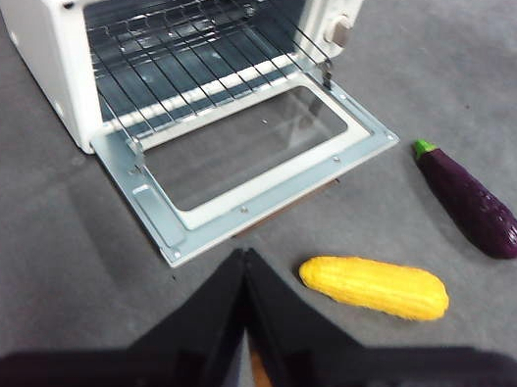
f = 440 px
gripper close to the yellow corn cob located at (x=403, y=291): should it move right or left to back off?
left
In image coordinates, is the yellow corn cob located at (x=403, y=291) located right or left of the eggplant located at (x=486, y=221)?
left
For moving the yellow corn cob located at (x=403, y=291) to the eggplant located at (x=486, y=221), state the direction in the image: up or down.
up
